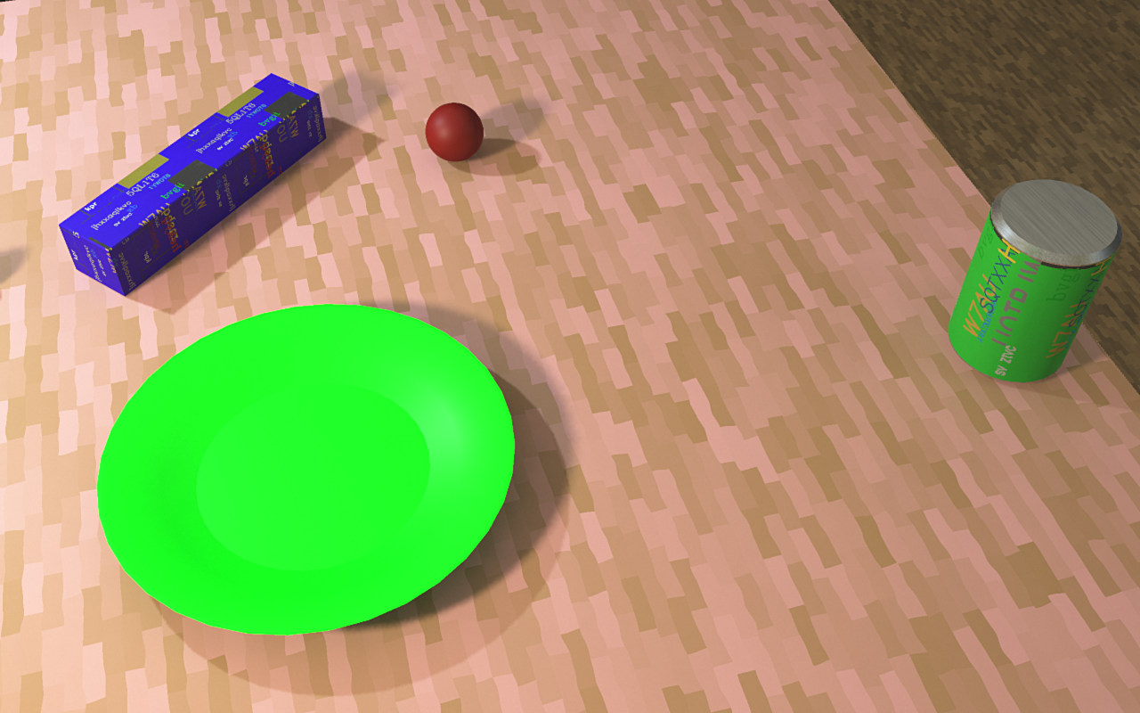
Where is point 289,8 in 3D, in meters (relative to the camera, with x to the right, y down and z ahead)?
(-0.240, -0.297, 1.027)

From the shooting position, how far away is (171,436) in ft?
2.308

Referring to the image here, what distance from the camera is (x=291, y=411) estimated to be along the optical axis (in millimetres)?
727

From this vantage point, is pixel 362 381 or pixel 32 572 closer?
pixel 32 572

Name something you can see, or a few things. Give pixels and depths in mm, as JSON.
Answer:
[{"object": "box", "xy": [193, 184], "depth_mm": 807}, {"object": "can", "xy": [1032, 279], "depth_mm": 690}]

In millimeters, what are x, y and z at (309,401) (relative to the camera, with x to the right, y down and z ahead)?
(-159, 27, 732)

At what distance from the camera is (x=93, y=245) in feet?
2.527

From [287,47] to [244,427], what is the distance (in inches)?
15.85

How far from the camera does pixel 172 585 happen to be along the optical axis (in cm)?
62.8

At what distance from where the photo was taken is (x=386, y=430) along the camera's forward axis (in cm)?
71.9

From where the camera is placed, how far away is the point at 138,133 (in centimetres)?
91.0

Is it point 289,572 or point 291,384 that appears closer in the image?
point 289,572

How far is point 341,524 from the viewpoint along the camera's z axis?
67.3cm

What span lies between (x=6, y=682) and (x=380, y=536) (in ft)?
0.660

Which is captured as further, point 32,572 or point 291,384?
point 291,384

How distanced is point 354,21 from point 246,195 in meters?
0.236

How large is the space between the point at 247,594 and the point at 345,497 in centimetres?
8.1

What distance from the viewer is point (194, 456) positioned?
2.300ft
